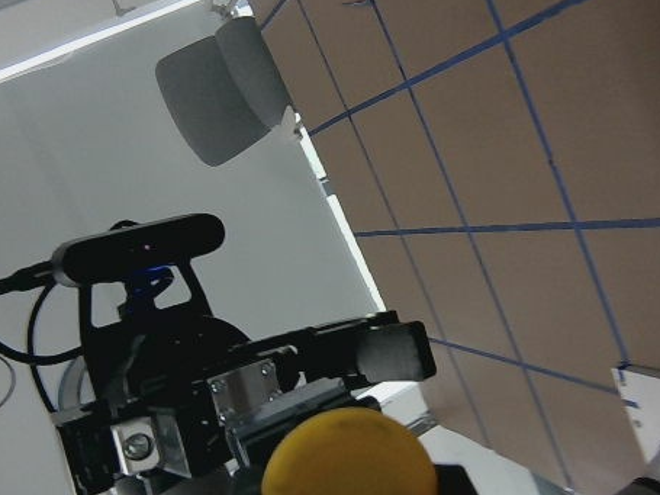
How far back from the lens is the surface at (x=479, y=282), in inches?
~43.1 in
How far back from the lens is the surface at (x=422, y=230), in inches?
~46.8 in
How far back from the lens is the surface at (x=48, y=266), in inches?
~12.2 in
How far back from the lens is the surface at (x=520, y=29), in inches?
~29.6 in
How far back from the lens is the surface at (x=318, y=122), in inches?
~54.0 in
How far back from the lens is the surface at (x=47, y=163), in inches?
~94.7 in
